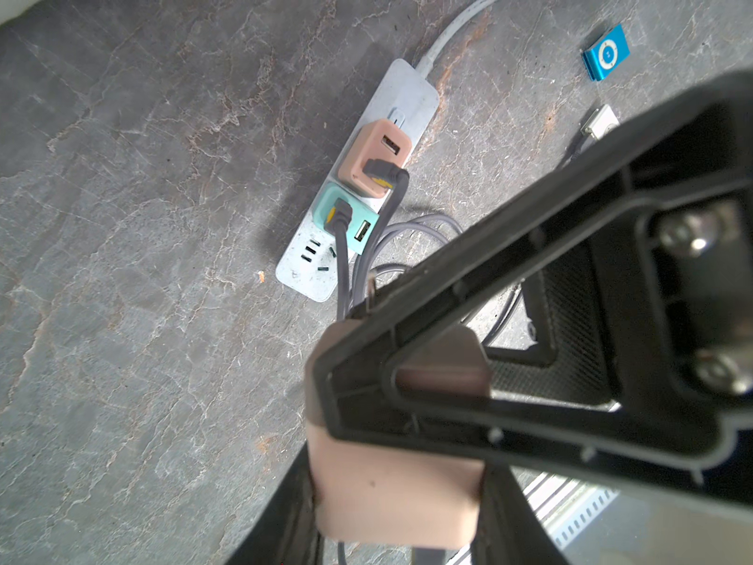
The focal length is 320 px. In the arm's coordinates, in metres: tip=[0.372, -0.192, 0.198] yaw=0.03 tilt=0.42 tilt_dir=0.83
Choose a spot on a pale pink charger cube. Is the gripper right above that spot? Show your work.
Pale pink charger cube: pixel (391, 488)
Going straight down, the gripper lands at: (393, 452)
Offset right in the picture ≈ -0.007 m
Offset up in the picture ≈ 0.007 m, after correcting for the viewing angle (in raw pixels, the point is below the landing spot)
Picture right, in the arm's axes = (cos(yaw), sin(yaw)) = (cos(0.03), sin(0.03)) = (1.000, 0.030)
Picture up, in the arm's axes = (-sin(yaw), cos(yaw)) = (-0.030, 1.000)
Move = offset right * picture right + offset up * picture up = -0.007 * (1.000, 0.030) + 0.007 * (-0.030, 1.000) = (-0.007, 0.007) m
Goal = tip + move = (0.372, -0.192) + (-0.007, 0.007) = (0.365, -0.185) m
Distance to move = sqrt((-0.007)^2 + 0.007^2) = 0.010 m
Lined up (within 0.02 m)? 0.010 < 0.02, so yes
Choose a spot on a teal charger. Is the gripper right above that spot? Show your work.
Teal charger: pixel (323, 198)
Going straight down, the gripper lands at: (393, 452)
Offset right in the picture ≈ -0.007 m
Offset up in the picture ≈ 0.075 m
Picture right, in the arm's axes = (cos(yaw), sin(yaw)) = (cos(0.03), sin(0.03)) = (1.000, 0.030)
Picture up, in the arm's axes = (-sin(yaw), cos(yaw)) = (-0.030, 1.000)
Move = offset right * picture right + offset up * picture up = -0.007 * (1.000, 0.030) + 0.075 * (-0.030, 1.000) = (-0.009, 0.075) m
Goal = tip + move = (0.372, -0.192) + (-0.009, 0.075) = (0.363, -0.117) m
Distance to move = sqrt((-0.009)^2 + 0.075^2) = 0.076 m
Lined up (within 0.02 m)? 0.076 >= 0.02, so no
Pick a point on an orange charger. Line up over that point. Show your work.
Orange charger: pixel (362, 141)
Going straight down, the gripper lands at: (393, 452)
Offset right in the picture ≈ 0.016 m, after correcting for the viewing angle (in raw pixels, the point is left of the landing spot)
Offset up in the picture ≈ 0.107 m
Picture right, in the arm's axes = (cos(yaw), sin(yaw)) = (cos(0.03), sin(0.03)) = (1.000, 0.030)
Picture up, in the arm's axes = (-sin(yaw), cos(yaw)) = (-0.030, 1.000)
Move = offset right * picture right + offset up * picture up = 0.016 * (1.000, 0.030) + 0.107 * (-0.030, 1.000) = (0.013, 0.107) m
Goal = tip + move = (0.372, -0.192) + (0.013, 0.107) = (0.385, -0.085) m
Distance to move = sqrt(0.013^2 + 0.107^2) = 0.108 m
Already lined up (within 0.02 m)? 0.108 >= 0.02, so no
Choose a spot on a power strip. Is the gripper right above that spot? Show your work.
Power strip: pixel (413, 91)
Going straight down, the gripper lands at: (393, 452)
Offset right in the picture ≈ 0.064 m
Offset up in the picture ≈ 0.149 m
Picture right, in the arm's axes = (cos(yaw), sin(yaw)) = (cos(0.03), sin(0.03)) = (1.000, 0.030)
Picture up, in the arm's axes = (-sin(yaw), cos(yaw)) = (-0.030, 1.000)
Move = offset right * picture right + offset up * picture up = 0.064 * (1.000, 0.030) + 0.149 * (-0.030, 1.000) = (0.060, 0.151) m
Goal = tip + move = (0.372, -0.192) + (0.060, 0.151) = (0.432, -0.041) m
Distance to move = sqrt(0.060^2 + 0.151^2) = 0.162 m
Lined up (within 0.02 m)? 0.162 >= 0.02, so no
